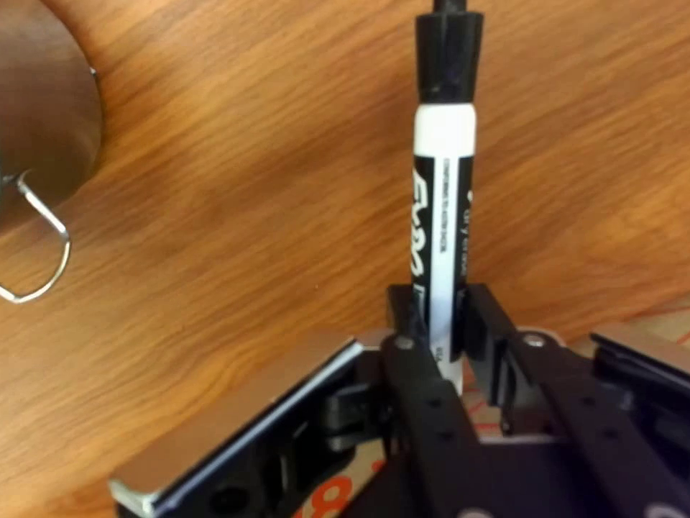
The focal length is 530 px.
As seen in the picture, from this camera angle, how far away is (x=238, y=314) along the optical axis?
230 mm

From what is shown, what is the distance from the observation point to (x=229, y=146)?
20.3 centimetres

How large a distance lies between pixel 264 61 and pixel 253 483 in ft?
0.48

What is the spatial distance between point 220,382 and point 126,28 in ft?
0.49

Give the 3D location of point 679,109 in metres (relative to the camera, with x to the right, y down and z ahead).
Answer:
(0.120, -0.054, 0.188)

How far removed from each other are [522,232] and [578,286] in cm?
3.4

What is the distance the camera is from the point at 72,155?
0.595 feet

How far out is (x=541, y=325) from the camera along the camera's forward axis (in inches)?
8.79

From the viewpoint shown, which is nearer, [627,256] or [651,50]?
[651,50]

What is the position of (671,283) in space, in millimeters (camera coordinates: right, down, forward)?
(133, 10, 213)

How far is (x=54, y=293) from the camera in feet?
0.76

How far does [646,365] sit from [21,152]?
170mm

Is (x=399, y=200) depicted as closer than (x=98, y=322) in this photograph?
Yes

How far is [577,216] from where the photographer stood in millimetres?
205

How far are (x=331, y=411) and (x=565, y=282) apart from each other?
13.7cm

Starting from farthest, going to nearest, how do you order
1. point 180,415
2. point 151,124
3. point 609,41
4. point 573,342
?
point 180,415 → point 573,342 → point 151,124 → point 609,41

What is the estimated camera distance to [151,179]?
21.0 cm

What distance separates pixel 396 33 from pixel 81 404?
21.8 centimetres

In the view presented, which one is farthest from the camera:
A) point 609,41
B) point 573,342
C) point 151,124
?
point 573,342

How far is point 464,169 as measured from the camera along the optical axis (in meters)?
0.14

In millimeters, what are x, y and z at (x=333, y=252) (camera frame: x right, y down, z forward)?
(-5, -3, 217)

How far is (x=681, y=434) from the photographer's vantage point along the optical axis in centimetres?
10.8

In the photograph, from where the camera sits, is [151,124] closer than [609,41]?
No
